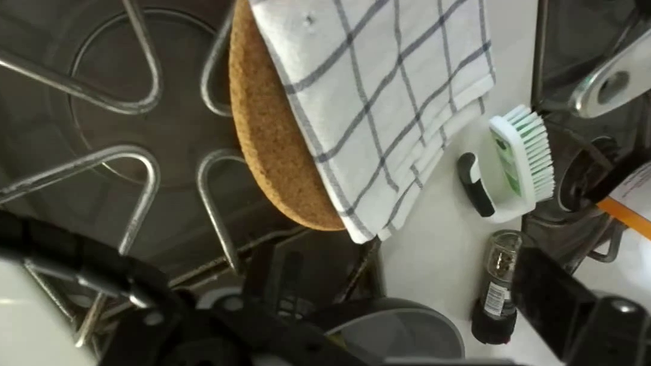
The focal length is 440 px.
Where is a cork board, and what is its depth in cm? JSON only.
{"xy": [280, 162], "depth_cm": 21.7}
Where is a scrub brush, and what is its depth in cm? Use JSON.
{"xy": [517, 162], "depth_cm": 34.0}
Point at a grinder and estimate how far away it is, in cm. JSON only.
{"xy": [493, 300], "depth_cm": 45.2}
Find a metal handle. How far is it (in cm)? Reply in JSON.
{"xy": [640, 72], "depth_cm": 36.1}
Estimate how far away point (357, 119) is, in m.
0.223
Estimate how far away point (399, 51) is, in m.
0.231
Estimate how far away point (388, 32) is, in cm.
21.9
